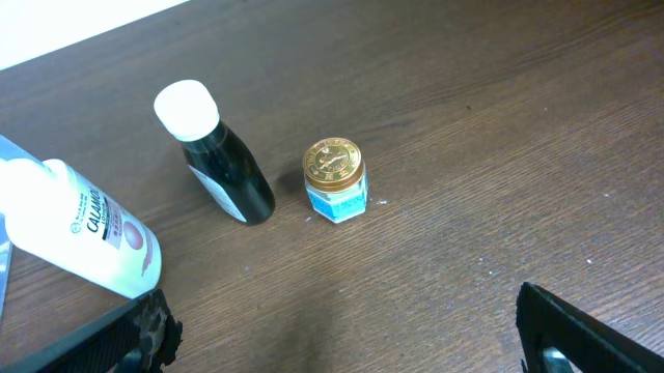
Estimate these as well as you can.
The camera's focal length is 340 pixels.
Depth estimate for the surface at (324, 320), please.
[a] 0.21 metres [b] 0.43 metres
[a]
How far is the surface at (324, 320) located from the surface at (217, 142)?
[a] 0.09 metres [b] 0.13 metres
[b]
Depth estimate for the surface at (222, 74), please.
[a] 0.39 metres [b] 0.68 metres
[a]
